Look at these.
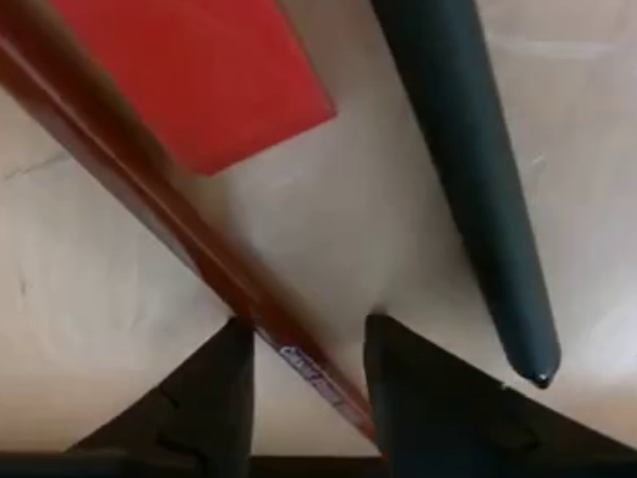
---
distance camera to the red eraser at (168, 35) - 5.4 cm.
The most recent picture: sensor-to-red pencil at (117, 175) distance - 7.0 cm.
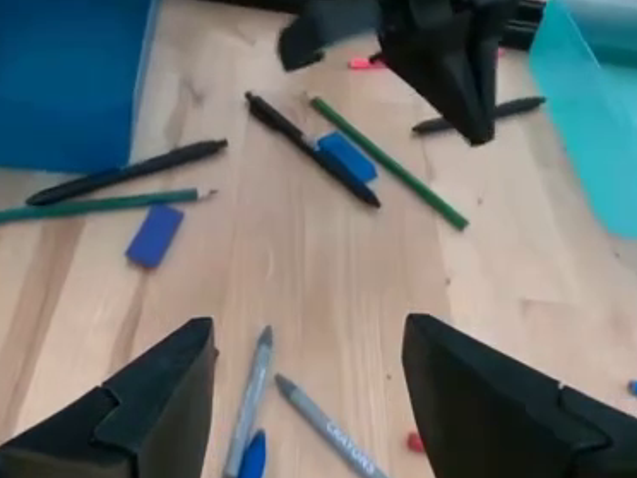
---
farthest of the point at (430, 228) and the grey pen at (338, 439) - The point at (430, 228).
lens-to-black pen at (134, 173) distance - 36.5 cm.
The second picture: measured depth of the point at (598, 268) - 40.6 cm.
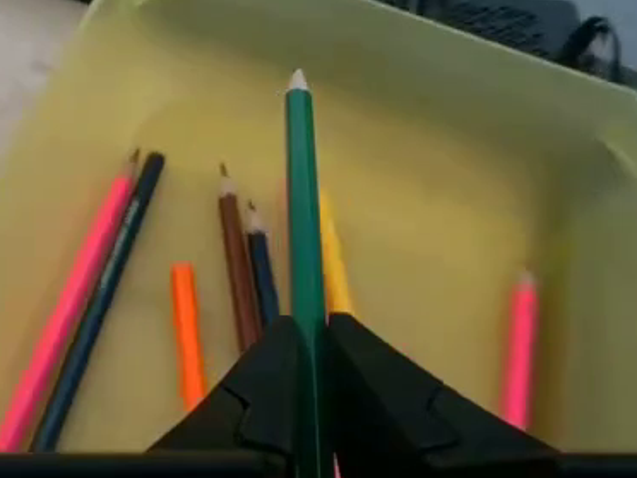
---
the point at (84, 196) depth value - 19.5 cm.
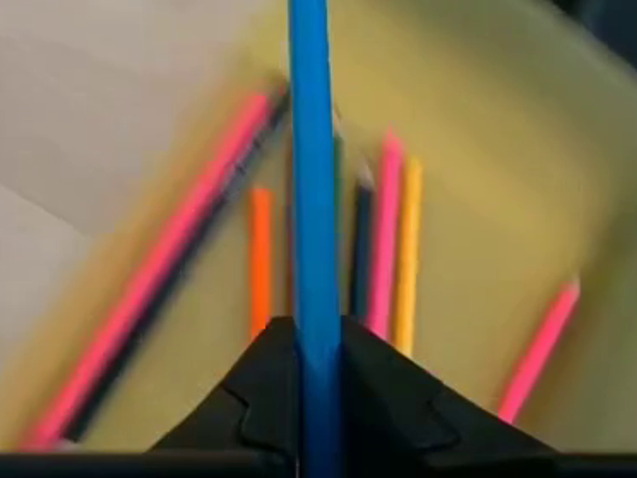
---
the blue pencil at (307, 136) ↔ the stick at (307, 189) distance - 0.9 cm.
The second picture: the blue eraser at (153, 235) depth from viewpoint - 33.6 cm.
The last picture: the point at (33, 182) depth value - 19.7 cm.
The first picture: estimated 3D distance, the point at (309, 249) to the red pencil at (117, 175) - 3.0 cm.
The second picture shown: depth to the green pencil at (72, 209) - 33.8 cm.
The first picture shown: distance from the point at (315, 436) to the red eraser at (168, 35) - 10.0 cm.
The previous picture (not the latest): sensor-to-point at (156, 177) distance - 20.1 cm.
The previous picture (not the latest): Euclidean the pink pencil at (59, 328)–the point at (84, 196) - 5.1 cm.
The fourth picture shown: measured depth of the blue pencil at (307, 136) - 9.5 cm.
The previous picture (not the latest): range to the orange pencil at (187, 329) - 18.0 cm.
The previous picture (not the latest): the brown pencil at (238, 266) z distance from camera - 19.4 cm.
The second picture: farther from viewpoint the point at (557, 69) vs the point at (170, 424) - The point at (557, 69).
